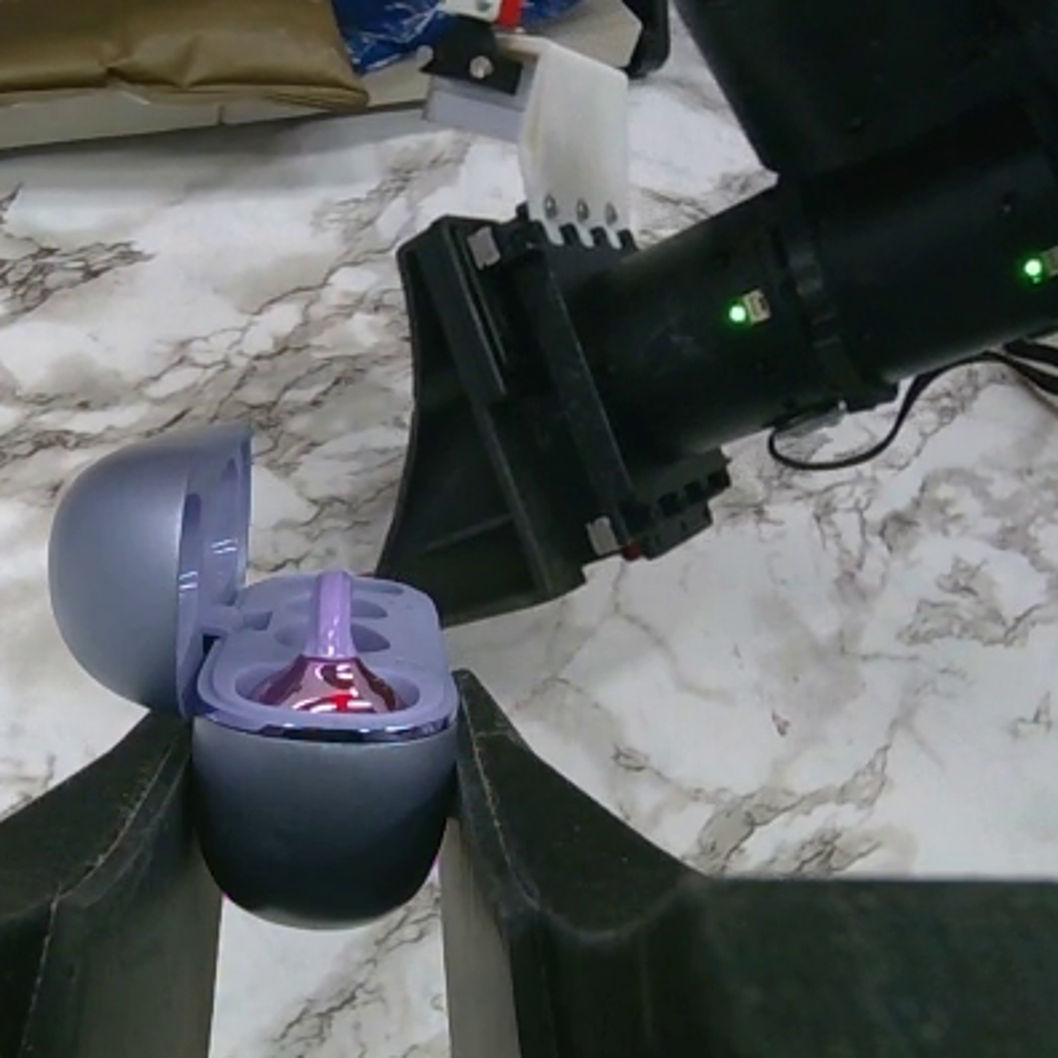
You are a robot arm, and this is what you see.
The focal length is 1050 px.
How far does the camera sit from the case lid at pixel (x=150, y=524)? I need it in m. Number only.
0.125

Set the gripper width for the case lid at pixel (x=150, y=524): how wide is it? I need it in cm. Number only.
2.6

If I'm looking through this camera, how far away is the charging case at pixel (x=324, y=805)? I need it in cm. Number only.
9.5

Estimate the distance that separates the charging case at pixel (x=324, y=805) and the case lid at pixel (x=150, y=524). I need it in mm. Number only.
46

